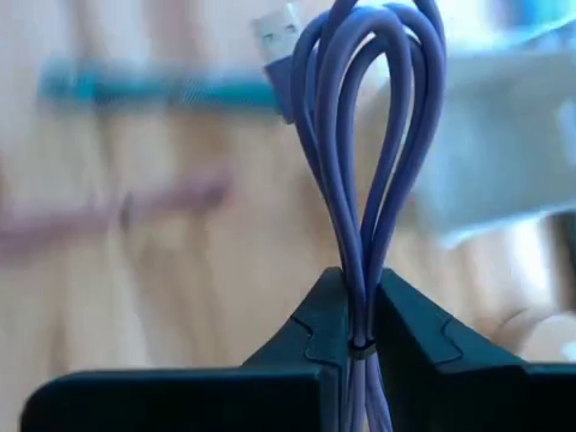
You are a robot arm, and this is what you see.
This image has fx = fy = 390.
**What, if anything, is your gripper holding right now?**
I am holding a bundled purple-blue USB cable between my gripper's dark fingers.

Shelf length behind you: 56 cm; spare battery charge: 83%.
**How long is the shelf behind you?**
The shelf behind me is 56 cm long.

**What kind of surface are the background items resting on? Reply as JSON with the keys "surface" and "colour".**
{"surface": "wood-look tabletop", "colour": "light brown"}

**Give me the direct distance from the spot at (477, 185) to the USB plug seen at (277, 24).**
9.7 inches.

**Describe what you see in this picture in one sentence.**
A looped bluish-purple cable stands out sharply in front of dark gripper fingers, while a teal item, a pinkish item and a pale container appear blurred behind it.

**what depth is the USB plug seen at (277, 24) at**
13.7 inches.

